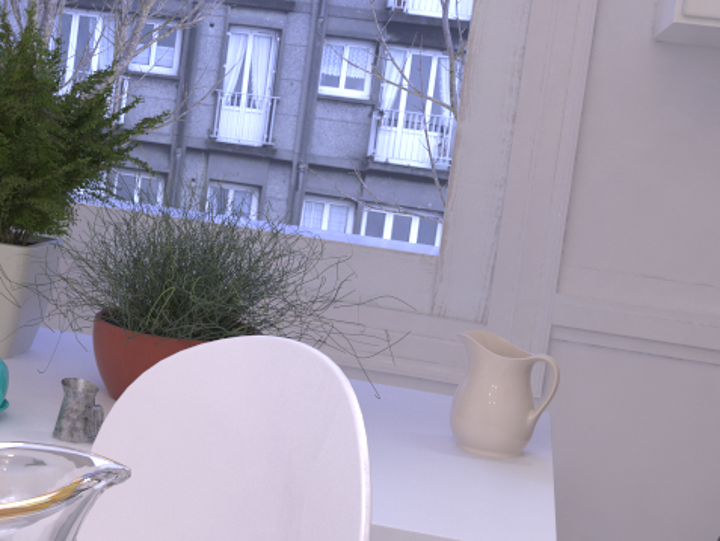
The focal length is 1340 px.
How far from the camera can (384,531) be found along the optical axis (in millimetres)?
1450

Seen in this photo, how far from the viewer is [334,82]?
5.77 metres

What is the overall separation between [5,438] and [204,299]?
33 cm

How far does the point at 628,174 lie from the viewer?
2.37 m

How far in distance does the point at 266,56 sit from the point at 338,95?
0.36 m

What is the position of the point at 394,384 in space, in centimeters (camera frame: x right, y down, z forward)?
(6, 21, 247)

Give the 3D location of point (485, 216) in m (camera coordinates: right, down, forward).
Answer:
(0.23, -0.10, 2.45)

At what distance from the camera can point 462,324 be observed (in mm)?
2438

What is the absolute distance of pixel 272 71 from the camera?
19.0 feet

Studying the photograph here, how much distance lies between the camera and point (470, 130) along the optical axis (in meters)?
2.44

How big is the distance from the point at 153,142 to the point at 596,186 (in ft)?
12.4

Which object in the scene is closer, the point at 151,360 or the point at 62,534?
the point at 62,534

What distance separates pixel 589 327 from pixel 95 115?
942 millimetres

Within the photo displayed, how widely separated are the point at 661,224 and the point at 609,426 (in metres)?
0.37

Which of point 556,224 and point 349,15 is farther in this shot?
point 349,15

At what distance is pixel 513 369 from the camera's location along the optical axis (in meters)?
1.80

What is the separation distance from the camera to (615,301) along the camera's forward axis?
2.38m

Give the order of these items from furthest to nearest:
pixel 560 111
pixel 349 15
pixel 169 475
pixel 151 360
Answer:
pixel 349 15 → pixel 560 111 → pixel 151 360 → pixel 169 475

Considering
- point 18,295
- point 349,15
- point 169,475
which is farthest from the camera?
point 349,15

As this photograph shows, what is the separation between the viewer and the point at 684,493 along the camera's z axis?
242cm

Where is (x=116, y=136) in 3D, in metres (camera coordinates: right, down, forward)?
(-0.39, -0.21, 2.10)

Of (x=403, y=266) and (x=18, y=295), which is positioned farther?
(x=403, y=266)

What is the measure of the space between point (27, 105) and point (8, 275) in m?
0.26
